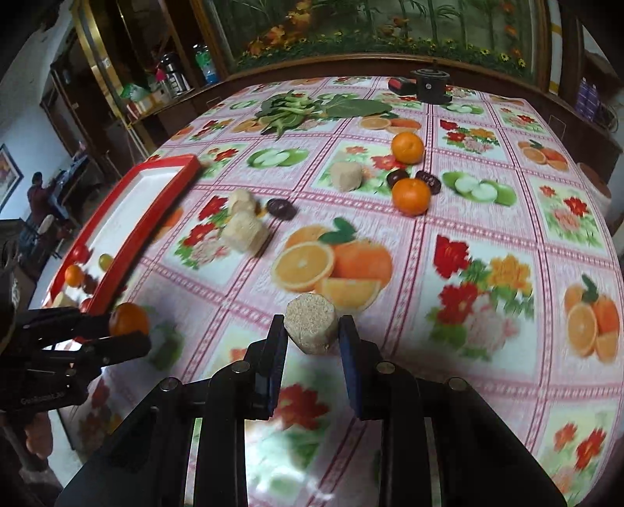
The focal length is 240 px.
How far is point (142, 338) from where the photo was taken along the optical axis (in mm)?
129

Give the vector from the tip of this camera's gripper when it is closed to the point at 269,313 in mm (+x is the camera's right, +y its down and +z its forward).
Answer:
(-30, 1, 35)

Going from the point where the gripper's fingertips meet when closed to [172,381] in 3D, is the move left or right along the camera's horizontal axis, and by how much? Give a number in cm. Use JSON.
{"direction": "left", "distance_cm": 4.8}

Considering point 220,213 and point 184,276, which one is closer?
point 184,276

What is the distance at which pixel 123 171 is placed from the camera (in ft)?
7.998

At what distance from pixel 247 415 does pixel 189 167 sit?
0.314 m

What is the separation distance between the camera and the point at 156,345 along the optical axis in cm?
16.4

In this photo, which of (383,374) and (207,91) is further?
(207,91)

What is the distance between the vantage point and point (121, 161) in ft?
7.689

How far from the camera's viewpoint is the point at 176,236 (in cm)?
23.8

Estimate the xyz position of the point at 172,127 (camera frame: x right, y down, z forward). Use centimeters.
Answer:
(-98.0, -94.9, 131.6)

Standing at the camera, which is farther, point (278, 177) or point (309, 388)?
point (278, 177)

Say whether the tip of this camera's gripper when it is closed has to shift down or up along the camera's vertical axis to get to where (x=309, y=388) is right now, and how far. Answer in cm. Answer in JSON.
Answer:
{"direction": "down", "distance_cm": 4.1}

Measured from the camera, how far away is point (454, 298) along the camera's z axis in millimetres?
141

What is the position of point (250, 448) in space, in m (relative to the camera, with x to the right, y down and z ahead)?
(-0.037, 0.117, 0.112)

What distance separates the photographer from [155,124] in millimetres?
1499

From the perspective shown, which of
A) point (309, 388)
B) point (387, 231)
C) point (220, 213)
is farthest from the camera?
point (220, 213)

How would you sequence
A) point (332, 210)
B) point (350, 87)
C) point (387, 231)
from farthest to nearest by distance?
point (350, 87)
point (332, 210)
point (387, 231)

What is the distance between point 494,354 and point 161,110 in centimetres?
193.0

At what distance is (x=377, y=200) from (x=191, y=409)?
0.203 meters

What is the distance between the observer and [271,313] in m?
0.164

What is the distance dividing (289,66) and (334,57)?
243 millimetres

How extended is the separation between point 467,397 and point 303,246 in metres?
0.158

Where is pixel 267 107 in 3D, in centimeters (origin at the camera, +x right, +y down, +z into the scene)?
(-8.5, -30.3, 40.1)

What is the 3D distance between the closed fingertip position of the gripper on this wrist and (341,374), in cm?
3.7

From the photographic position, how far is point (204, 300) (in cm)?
18.1

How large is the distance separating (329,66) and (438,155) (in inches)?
42.04
